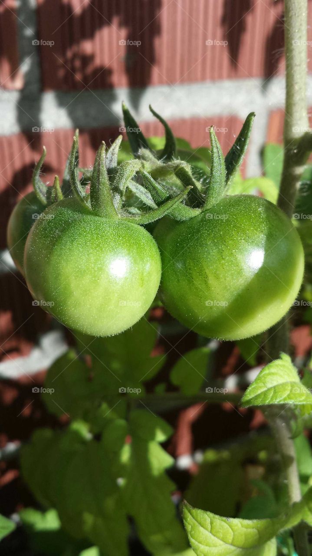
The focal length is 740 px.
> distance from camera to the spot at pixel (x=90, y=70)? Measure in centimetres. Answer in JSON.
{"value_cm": 30.3}
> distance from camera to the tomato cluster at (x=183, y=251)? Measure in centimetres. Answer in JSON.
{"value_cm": 20.4}
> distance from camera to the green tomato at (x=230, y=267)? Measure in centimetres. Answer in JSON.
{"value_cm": 19.8}
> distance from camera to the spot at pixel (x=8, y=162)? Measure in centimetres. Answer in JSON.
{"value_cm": 30.3}
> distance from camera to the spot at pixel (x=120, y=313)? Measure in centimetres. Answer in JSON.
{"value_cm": 19.3}
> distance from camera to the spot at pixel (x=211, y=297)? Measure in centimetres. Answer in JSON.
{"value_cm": 20.1}
